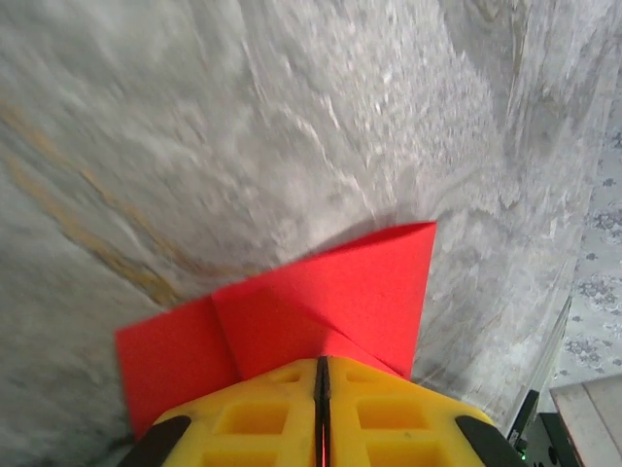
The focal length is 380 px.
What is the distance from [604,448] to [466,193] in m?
0.093

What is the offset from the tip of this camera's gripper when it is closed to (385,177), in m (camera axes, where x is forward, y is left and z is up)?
(0.013, -0.018, 0.051)

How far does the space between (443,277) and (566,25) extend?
0.178m

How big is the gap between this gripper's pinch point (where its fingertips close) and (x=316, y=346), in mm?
8

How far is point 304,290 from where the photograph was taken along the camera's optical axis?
9.0 cm

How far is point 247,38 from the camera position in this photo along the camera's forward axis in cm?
6.4

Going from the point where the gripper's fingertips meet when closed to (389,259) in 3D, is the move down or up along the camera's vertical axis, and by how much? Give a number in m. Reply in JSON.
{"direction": "up", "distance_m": 0.027}

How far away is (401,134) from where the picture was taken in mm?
107

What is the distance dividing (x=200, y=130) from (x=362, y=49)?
0.047 m

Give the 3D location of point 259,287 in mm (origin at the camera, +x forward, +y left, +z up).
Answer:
(79, 12, -11)

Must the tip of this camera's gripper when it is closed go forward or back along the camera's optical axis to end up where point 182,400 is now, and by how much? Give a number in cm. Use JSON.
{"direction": "back", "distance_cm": 2.4}

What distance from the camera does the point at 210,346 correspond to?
0.238ft

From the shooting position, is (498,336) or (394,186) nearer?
(394,186)

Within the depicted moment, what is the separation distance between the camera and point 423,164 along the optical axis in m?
0.121

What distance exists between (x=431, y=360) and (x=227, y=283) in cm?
12.7

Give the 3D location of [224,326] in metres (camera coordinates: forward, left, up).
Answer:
(0.075, 0.018, -0.018)

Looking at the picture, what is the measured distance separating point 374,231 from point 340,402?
0.052 m

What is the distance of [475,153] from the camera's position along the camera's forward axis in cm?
15.3

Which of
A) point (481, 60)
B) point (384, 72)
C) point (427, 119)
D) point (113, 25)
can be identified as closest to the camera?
point (113, 25)

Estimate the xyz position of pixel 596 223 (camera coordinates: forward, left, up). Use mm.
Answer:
(547, -407, 16)

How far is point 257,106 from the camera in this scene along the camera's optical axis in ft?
0.224

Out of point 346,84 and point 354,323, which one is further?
point 354,323

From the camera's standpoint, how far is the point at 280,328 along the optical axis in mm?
86

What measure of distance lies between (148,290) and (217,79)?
3.5cm

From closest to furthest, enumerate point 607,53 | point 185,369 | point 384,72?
1. point 185,369
2. point 384,72
3. point 607,53

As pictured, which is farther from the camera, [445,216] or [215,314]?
[445,216]

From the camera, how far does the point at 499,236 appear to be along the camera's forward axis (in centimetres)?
20.6
